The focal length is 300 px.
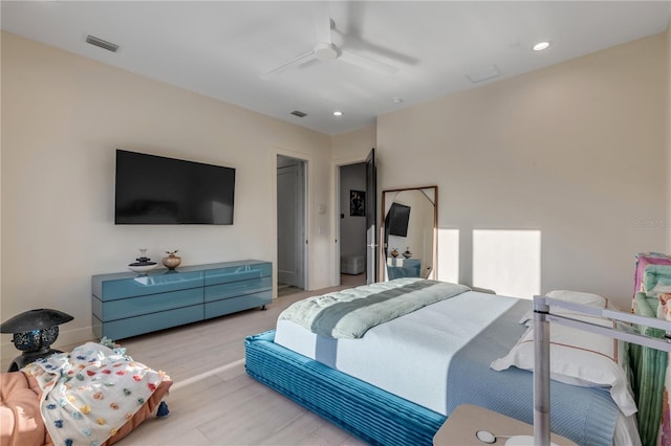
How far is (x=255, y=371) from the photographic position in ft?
7.39

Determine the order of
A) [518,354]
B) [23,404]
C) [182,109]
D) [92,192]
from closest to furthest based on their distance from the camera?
[518,354], [23,404], [92,192], [182,109]

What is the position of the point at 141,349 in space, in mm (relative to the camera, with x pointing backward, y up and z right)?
(-2850, -1186, -1826)

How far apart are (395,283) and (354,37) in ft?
7.51

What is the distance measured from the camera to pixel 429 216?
405cm

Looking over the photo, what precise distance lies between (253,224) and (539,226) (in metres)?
3.58

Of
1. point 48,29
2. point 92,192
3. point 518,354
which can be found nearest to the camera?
point 518,354

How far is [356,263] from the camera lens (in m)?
6.80

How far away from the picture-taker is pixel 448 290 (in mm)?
2693

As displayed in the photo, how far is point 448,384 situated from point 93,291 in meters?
3.33

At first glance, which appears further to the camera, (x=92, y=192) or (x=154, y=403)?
(x=92, y=192)

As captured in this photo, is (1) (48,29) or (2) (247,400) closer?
(2) (247,400)

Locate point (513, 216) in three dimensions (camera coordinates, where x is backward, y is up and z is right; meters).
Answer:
(-3.35, 0.08, 1.96)

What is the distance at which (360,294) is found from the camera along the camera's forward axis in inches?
97.2

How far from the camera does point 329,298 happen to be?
92.0 inches

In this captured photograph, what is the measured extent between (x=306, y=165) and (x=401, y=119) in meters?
1.77

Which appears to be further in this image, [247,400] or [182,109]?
[182,109]

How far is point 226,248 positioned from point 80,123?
2054 millimetres

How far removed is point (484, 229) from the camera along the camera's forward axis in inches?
140

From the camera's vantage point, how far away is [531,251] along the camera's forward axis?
323cm

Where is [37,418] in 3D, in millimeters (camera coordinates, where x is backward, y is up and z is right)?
(-1511, -973, -1485)

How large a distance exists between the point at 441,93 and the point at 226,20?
2605 mm

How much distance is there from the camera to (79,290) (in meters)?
3.00
